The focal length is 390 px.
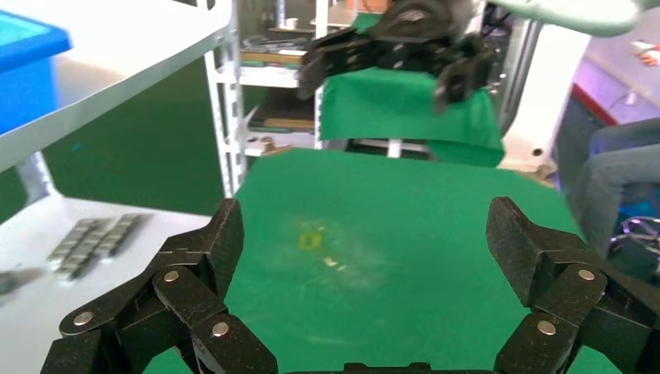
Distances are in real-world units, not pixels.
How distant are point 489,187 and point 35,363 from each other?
0.71 meters

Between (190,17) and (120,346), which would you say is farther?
(190,17)

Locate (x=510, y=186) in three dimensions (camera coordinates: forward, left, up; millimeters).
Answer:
(688, -325, 2)

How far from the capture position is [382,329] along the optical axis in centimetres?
43.6

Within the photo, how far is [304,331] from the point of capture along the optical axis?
1.413 ft

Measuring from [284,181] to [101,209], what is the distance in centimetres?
35.4

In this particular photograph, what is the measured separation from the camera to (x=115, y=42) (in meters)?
0.49

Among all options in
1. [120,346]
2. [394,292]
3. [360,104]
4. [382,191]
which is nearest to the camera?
[120,346]

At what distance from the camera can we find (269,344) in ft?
1.36

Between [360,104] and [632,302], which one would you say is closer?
[632,302]

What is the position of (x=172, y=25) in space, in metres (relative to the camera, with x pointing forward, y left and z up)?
(0.531, 0.216, 0.223)

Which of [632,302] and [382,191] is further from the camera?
[382,191]

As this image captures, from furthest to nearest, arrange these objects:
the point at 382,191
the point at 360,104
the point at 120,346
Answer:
1. the point at 360,104
2. the point at 382,191
3. the point at 120,346

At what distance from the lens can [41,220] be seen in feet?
2.27

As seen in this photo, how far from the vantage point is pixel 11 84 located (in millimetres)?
316

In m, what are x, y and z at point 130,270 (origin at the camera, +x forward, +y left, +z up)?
(0.608, 0.312, -0.131)

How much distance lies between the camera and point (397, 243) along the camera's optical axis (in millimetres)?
554

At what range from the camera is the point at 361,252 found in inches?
21.05

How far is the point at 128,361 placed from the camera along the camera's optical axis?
0.328ft

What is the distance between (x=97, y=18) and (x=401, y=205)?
1.682 ft

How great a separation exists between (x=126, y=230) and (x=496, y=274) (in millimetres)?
597

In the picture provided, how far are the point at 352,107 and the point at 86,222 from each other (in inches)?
41.84

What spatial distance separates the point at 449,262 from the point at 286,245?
0.23 meters
